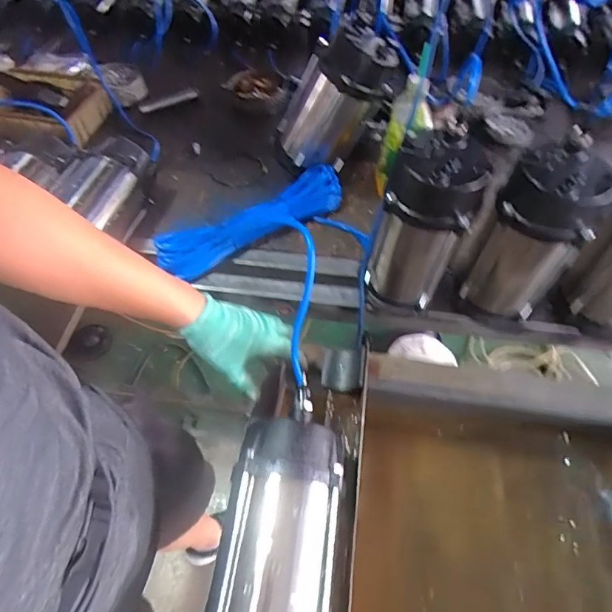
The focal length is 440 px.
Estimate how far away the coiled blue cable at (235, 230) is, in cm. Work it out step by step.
Opposite edges: (159, 265), (340, 185)
Actual size ≈ 35.8 cm
Size in the image = √((340 − 159)² + (265 − 185)²) = 198 px
Depth = focal length × actual size / size in the image = 440 × 35.8 / 198 = 79.6 cm
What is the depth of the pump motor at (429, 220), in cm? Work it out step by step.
Opposite edges: (460, 135), (400, 307)
Actual size ≈ 25.9 cm
Size in the image = √((460 − 400)² + (307 − 135)²) = 182 px
Depth = focal length × actual size / size in the image = 440 × 25.9 / 182 = 62.6 cm
